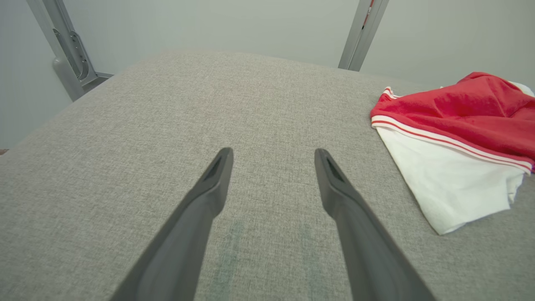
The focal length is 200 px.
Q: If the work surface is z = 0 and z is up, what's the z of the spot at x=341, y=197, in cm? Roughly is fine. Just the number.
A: 8
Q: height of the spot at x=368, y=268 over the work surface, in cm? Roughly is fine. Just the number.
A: 8
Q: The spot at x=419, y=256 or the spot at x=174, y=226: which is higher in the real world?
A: spot at x=174, y=226
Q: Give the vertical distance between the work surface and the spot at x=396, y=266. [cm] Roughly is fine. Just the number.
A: 8
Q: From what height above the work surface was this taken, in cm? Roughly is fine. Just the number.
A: 14
